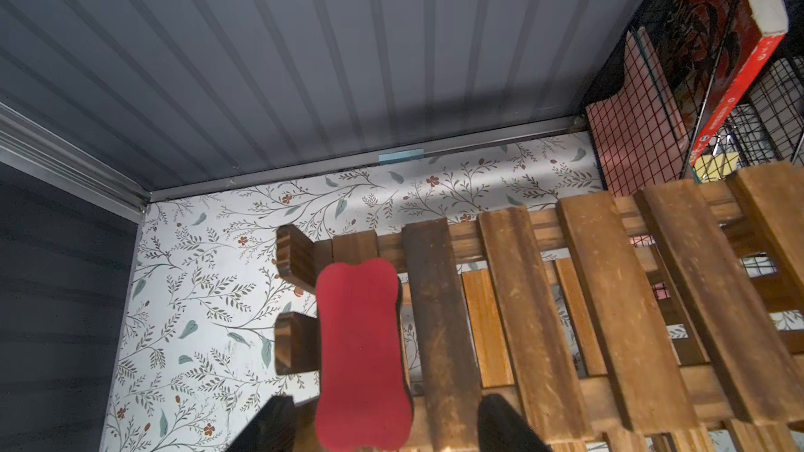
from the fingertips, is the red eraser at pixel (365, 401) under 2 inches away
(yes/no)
Yes

